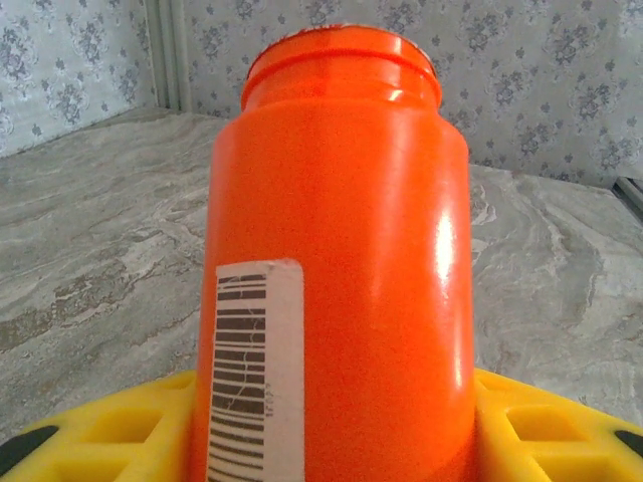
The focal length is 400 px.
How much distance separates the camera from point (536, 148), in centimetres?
59.4 centimetres
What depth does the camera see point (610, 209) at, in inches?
19.0 inches
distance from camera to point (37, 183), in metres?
0.390 metres
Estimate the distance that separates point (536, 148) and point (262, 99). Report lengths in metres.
0.630 metres
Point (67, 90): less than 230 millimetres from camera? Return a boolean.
False
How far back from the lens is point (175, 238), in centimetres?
33.6 centimetres
